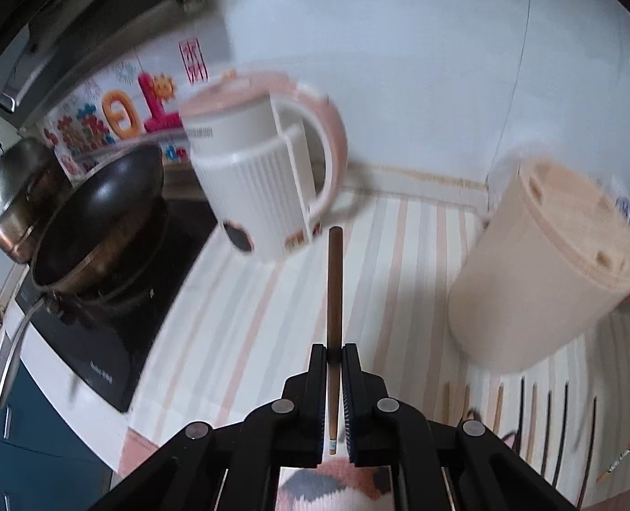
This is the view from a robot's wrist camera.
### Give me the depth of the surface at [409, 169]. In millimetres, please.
425 millimetres

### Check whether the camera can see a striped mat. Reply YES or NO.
YES

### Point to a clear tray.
no clear tray visible

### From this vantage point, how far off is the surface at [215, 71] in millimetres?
358 millimetres

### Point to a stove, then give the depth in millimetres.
[103, 343], 346 millimetres

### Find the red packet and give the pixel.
red packet not visible

